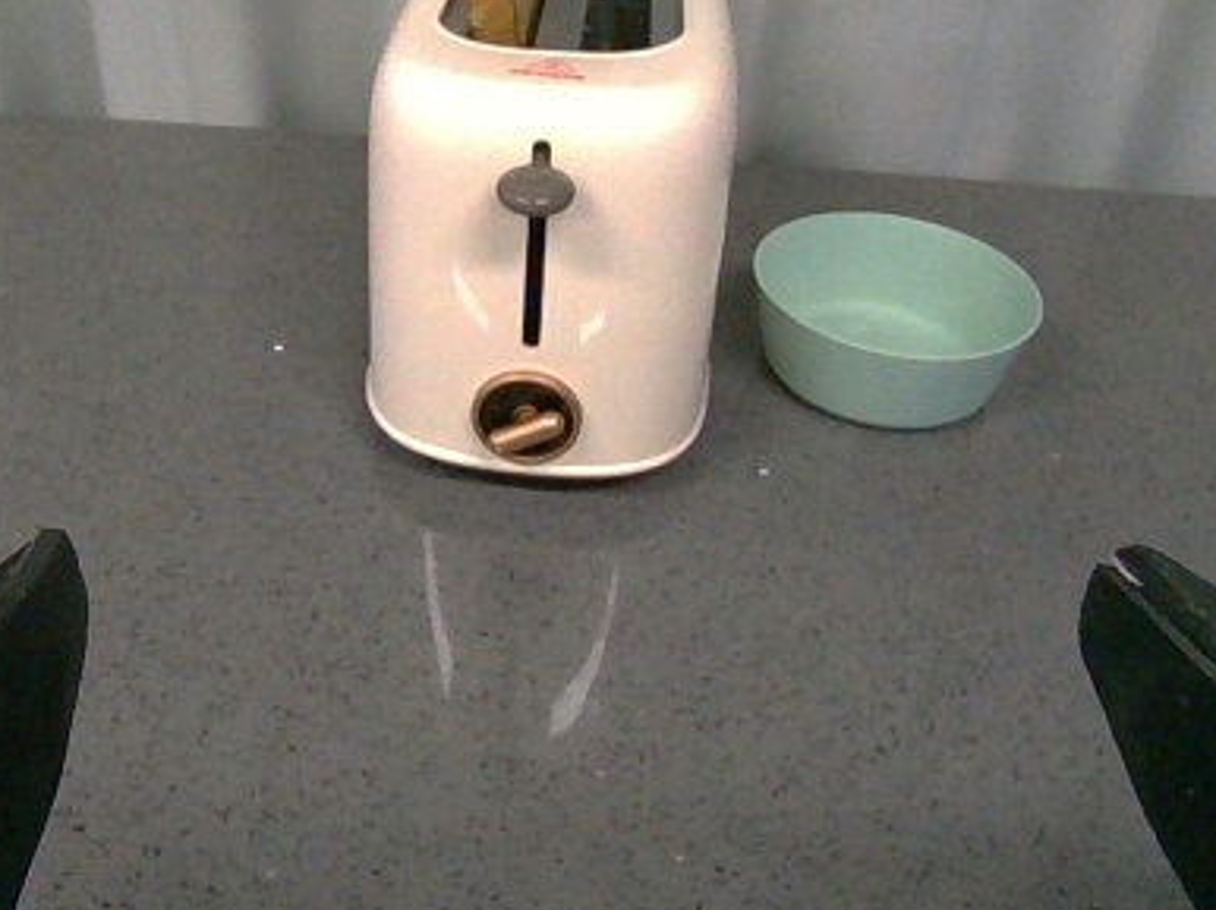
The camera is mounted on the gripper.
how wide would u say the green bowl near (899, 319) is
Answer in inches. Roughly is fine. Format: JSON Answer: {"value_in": 4}
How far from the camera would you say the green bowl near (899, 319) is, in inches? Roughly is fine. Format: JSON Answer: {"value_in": 23}
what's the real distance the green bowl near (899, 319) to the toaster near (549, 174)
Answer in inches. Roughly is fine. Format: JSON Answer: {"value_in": 11}
